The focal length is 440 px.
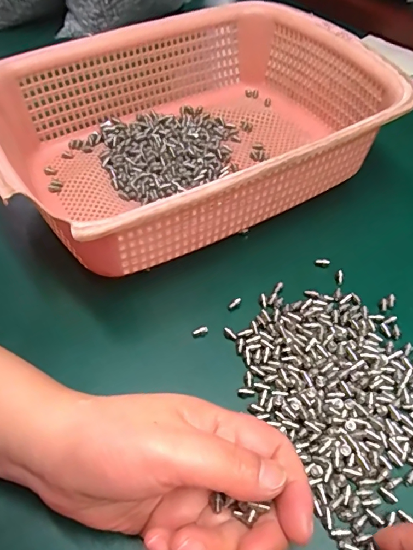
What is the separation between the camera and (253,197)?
0.299 meters

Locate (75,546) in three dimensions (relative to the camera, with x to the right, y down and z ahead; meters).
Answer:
(-0.064, 0.132, 0.205)

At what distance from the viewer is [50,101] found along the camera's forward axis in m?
0.386

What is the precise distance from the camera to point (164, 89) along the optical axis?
431mm

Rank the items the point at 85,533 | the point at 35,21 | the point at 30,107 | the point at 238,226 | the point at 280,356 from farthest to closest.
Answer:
1. the point at 35,21
2. the point at 30,107
3. the point at 238,226
4. the point at 280,356
5. the point at 85,533

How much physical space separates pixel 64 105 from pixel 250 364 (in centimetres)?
28.0

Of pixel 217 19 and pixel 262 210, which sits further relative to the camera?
pixel 217 19

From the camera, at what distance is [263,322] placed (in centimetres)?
28.4

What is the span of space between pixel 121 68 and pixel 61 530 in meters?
0.360

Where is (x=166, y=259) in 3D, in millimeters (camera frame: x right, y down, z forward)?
(-27, -10, 304)

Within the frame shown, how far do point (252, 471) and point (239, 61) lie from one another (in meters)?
0.398

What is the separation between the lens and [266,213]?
32.5cm

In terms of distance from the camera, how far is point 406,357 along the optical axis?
264 mm

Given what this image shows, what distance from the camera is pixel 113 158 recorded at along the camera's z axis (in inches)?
15.06

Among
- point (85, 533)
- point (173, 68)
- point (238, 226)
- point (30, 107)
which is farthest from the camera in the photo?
point (173, 68)

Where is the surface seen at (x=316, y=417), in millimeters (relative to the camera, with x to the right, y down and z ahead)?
(63, 81, 240)

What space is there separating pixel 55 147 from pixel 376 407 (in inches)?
13.05

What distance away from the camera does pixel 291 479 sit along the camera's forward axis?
0.601 feet

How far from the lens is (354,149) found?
1.065 ft

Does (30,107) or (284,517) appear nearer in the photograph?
(284,517)

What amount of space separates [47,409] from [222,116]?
328 mm

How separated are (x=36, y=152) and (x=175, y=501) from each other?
0.313m
